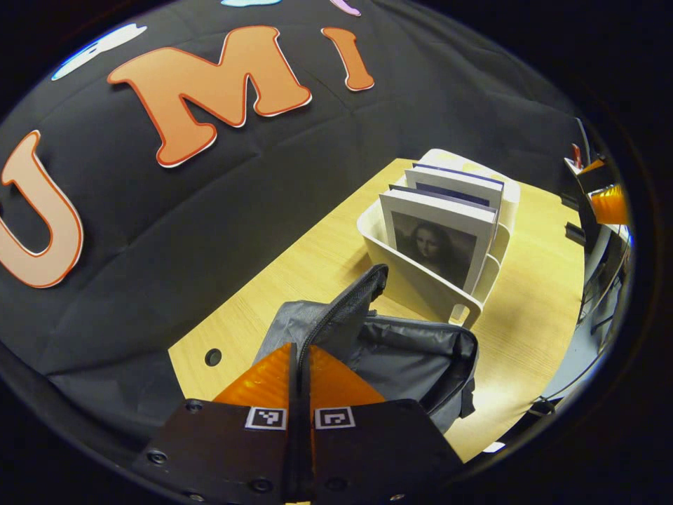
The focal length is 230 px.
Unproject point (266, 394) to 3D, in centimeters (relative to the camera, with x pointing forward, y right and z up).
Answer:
(7.6, -2.7, -7.1)

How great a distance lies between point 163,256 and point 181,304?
16.9 centimetres

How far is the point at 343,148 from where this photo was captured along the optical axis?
60.5 centimetres

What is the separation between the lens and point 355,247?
23.16 inches

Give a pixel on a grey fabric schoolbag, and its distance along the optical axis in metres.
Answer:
(406, 353), 0.348 metres

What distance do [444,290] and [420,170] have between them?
9.05 inches

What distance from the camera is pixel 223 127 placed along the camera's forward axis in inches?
12.57

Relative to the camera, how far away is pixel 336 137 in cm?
56.0

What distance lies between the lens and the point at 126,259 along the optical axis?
0.947ft

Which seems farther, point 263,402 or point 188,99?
point 188,99

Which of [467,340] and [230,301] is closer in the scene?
[467,340]

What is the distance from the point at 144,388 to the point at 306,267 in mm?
686

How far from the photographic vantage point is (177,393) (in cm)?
38.4

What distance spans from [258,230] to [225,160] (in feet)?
0.719

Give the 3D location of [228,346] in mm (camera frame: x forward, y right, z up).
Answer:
(456, -253, -266)

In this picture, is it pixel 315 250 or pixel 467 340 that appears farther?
pixel 315 250

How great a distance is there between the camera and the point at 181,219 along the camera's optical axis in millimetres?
353

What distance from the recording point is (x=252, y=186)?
0.446 metres
